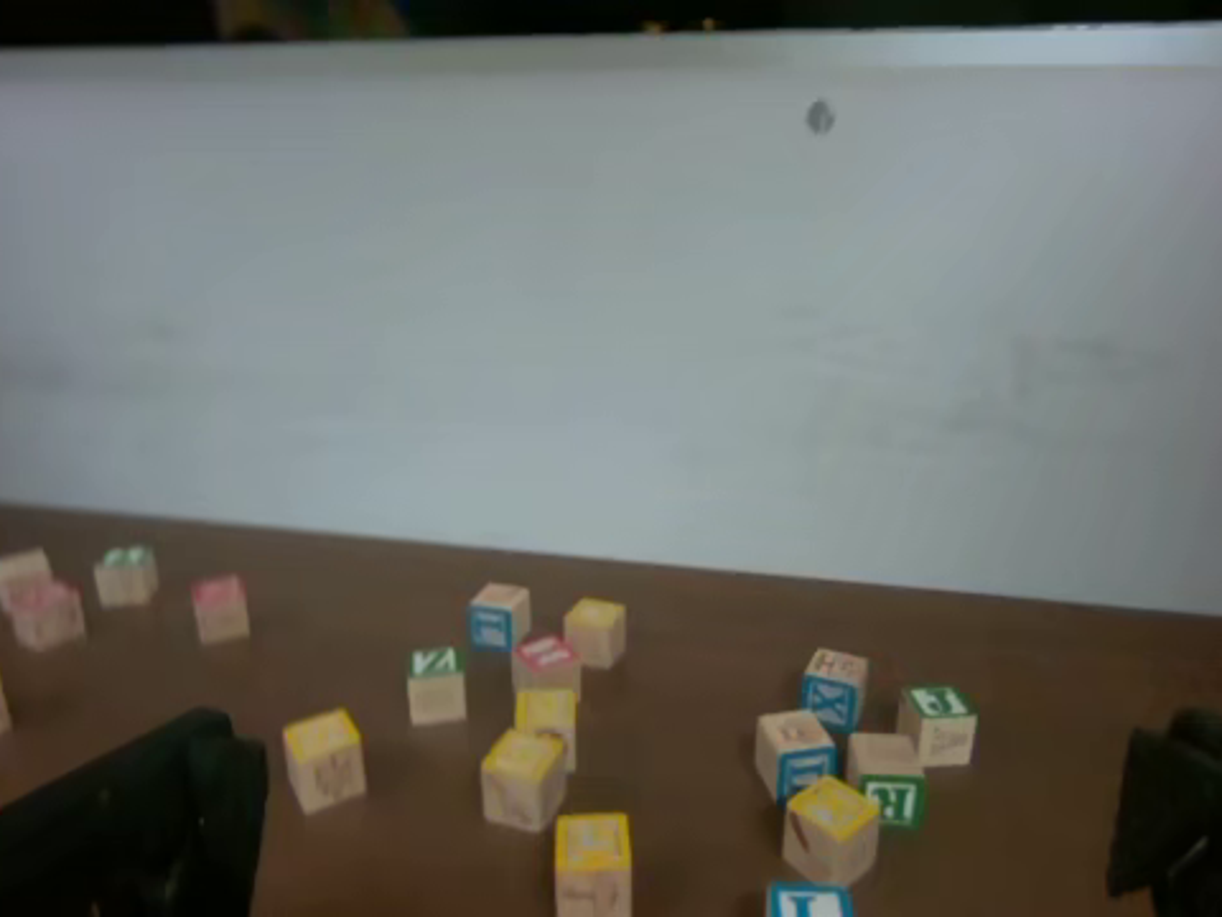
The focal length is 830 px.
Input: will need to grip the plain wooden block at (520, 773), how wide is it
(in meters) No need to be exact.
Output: 0.04 m
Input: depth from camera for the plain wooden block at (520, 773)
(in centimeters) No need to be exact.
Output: 39 cm
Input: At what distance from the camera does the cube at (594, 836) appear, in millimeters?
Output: 347 mm
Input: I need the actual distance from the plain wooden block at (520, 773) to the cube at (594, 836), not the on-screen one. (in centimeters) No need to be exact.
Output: 6 cm
